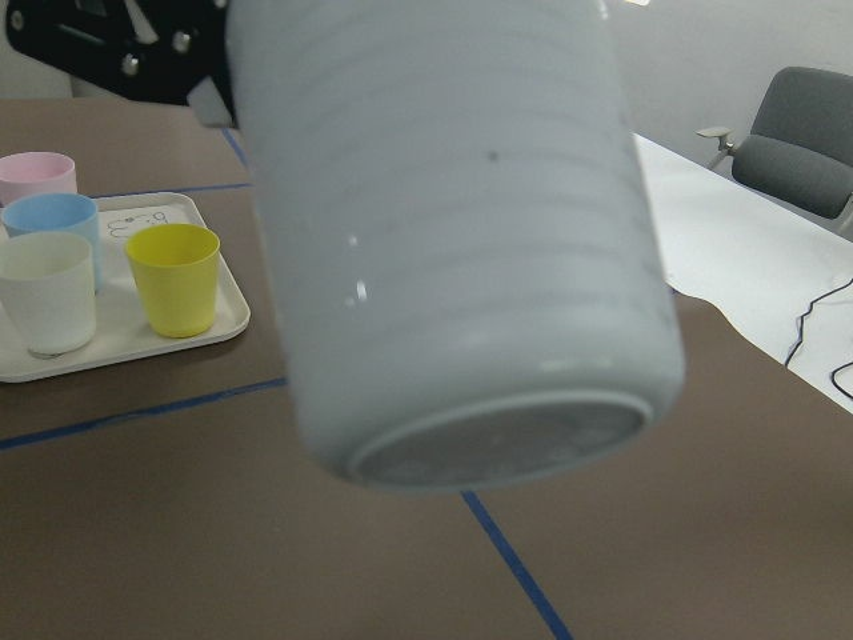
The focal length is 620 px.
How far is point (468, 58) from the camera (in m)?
0.10
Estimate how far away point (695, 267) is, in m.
1.04
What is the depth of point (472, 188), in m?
0.10
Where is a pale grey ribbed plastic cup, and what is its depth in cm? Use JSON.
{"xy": [453, 239], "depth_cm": 9.3}
